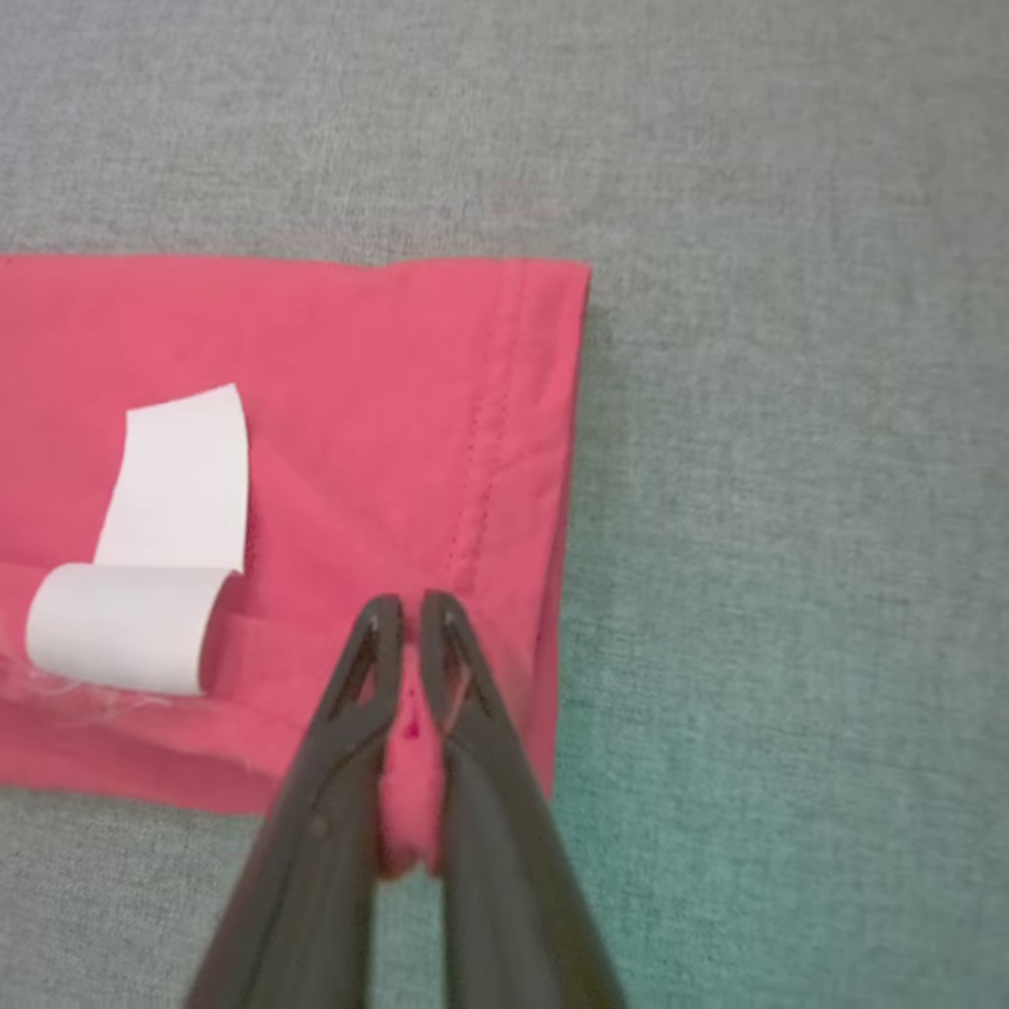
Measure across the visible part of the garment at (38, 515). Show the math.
Actual size ≈ 12.1 cm
Edges: (32, 786), (45, 257)
Apparent size = sqrt((45 - 32)^2 + (786 - 257)^2) = 529 px
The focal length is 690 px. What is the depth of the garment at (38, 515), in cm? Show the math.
Distance = focal length * actual size / apparent size = 690 * 12.1 / 529 = 15.8 cm
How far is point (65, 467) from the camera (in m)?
0.139
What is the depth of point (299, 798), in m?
0.069
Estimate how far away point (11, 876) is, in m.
0.148
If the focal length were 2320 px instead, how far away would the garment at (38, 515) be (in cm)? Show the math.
Distance = focal length * actual size / apparent size = 2320 * 12.1 / 529 = 53.1 cm
